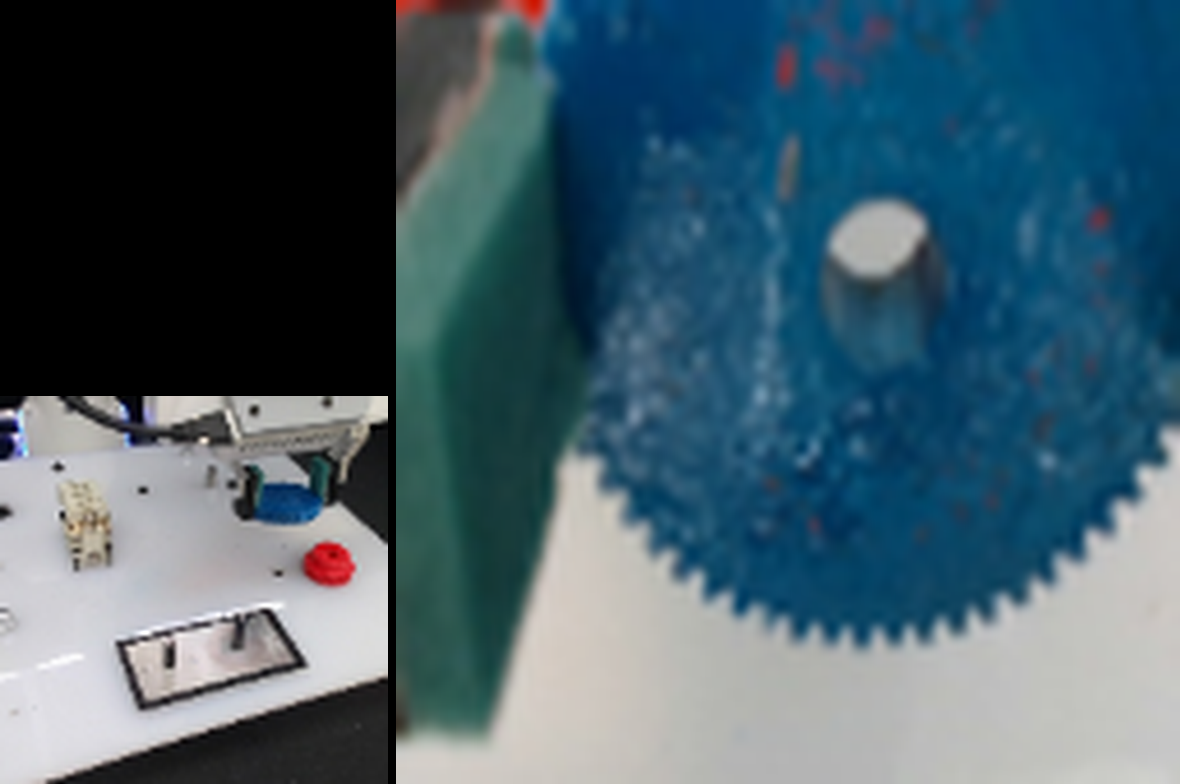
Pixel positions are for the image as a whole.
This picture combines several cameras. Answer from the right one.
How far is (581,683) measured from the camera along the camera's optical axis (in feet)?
0.884

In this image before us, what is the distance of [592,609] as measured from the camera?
265 millimetres

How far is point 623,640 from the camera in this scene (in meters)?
0.267

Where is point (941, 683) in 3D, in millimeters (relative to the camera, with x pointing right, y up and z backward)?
(52, -100, -262)

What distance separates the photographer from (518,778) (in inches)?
10.98

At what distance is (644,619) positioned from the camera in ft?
0.871

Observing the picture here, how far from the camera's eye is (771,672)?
0.266 meters

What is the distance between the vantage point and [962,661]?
0.260 m

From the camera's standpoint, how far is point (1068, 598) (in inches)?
10.04

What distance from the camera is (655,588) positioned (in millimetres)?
263

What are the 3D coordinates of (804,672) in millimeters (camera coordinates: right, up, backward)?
(5, -96, -265)

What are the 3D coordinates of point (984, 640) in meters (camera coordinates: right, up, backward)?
(0.066, -0.084, -0.259)
